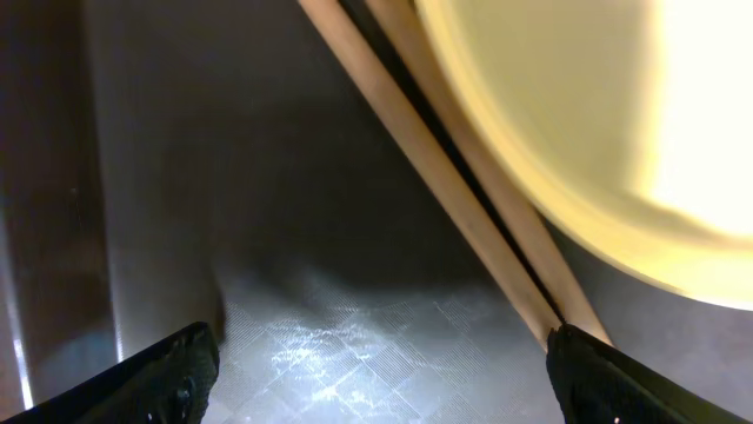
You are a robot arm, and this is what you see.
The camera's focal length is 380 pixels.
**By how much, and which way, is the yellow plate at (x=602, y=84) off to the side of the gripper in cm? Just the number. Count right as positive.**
+5.5

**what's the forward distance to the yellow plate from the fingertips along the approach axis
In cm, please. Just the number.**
2.6

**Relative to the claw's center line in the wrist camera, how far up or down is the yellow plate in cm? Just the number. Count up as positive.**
+6.0

